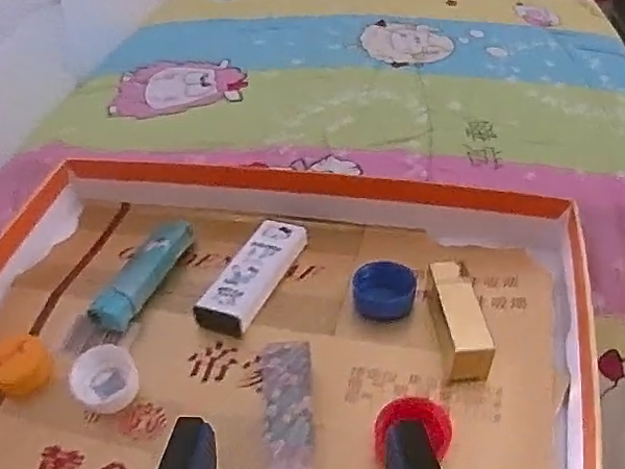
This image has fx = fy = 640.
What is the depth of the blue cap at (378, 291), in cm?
31.0
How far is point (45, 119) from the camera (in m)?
0.515
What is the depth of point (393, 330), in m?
0.296
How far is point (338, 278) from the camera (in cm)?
32.6
